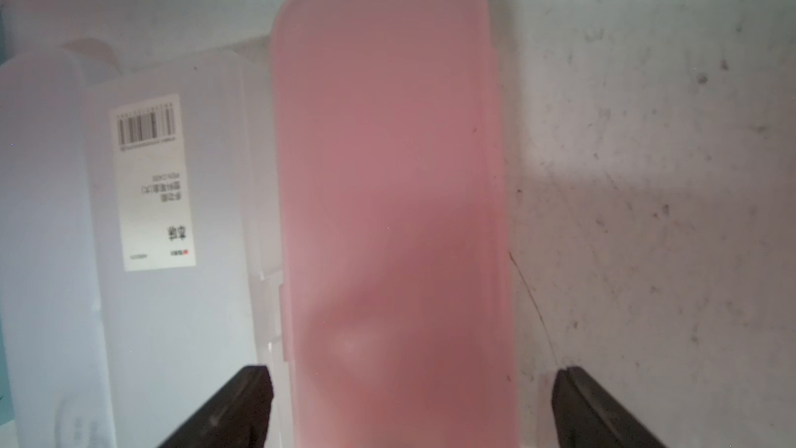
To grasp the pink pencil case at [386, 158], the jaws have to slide left.
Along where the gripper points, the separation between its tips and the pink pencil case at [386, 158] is 1.6 in.
